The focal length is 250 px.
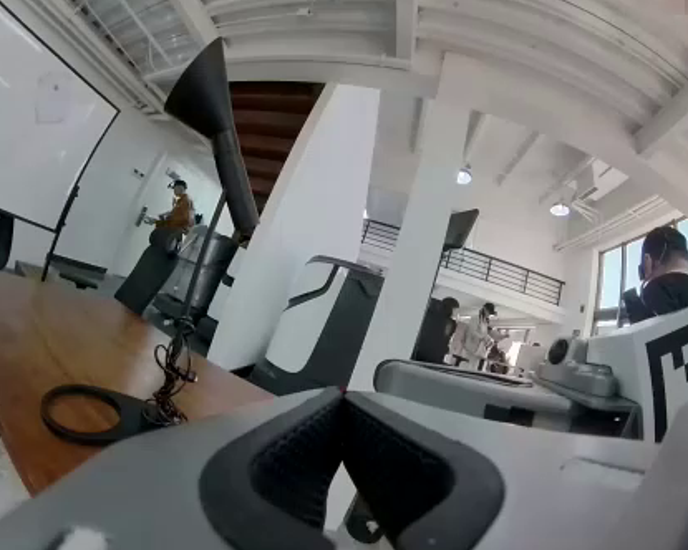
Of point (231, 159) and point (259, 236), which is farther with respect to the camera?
point (259, 236)

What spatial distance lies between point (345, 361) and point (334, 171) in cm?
160.5

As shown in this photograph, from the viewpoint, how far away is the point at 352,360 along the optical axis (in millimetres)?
1436

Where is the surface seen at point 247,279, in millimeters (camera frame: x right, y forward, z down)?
(-549, 1377, 25)

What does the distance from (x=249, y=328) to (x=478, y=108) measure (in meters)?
2.140

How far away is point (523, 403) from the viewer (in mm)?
99

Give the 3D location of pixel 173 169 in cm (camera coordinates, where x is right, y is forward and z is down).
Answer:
(-248.7, 306.7, -153.4)

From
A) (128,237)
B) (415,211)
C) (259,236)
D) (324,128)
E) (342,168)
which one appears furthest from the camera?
(128,237)

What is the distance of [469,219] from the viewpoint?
1.624 m

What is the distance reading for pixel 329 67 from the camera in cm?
149.3

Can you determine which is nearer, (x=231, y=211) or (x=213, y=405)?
(x=231, y=211)

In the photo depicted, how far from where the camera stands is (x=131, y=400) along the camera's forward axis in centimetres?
33.9

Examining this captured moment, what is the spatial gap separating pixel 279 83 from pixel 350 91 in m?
0.691

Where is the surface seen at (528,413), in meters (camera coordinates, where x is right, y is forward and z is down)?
(0.090, 0.098, 0.068)

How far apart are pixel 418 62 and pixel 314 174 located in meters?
1.090

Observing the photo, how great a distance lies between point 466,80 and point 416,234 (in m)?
1.147

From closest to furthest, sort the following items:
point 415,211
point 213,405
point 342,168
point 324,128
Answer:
point 213,405 < point 415,211 < point 324,128 < point 342,168

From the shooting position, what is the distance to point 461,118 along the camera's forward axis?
1.199 metres

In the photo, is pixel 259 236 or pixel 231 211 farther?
pixel 259 236

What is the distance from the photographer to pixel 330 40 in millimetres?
1453

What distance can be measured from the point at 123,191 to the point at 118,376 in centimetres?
335.5

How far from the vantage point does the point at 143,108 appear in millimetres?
2172

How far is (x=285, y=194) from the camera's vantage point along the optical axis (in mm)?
1473
